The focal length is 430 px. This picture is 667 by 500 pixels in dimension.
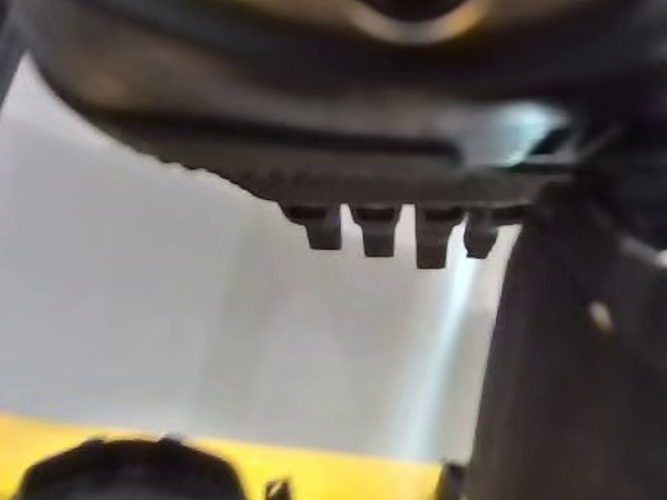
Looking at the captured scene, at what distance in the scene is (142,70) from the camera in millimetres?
54

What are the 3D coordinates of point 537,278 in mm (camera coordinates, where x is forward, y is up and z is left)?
(50, -3, -25)

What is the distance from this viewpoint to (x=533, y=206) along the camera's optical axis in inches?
2.33

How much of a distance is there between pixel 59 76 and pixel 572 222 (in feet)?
0.205

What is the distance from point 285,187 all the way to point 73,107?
2.7 cm

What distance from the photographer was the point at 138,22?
1.97 inches

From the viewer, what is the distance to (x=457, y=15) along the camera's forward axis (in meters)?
0.043

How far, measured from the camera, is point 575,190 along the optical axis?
5.3cm

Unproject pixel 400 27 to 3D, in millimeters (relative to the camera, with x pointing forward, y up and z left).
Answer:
(45, 22, -7)

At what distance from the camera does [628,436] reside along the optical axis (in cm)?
3.9

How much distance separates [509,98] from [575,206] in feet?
0.055

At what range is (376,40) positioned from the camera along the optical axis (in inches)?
1.79

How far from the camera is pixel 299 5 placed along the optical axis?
0.045 meters

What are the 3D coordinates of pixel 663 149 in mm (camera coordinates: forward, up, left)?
(46, 12, -38)

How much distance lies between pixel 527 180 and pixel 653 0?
0.024 meters

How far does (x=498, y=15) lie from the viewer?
1.60 inches
